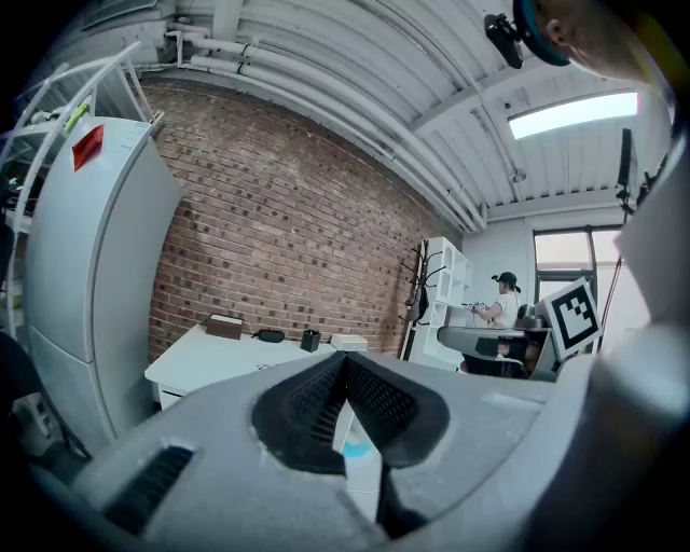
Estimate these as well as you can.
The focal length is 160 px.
Q: Estimate depth: the desk seen at (x=205, y=361). Answer in millimetres. No need to be exact.
A: About 488 mm
Q: Can you tell how far the spot at (x=406, y=323) is from the camera in millimetres? No need to be exact.
A: About 1709 mm
Q: Report the depth value at the spot at (x=306, y=316). Answer in millimetres. No need to be exact.
A: About 1130 mm
Q: i need the depth for the spot at (x=453, y=219)
Answer in millimetres. No need to be exact.
A: About 2274 mm
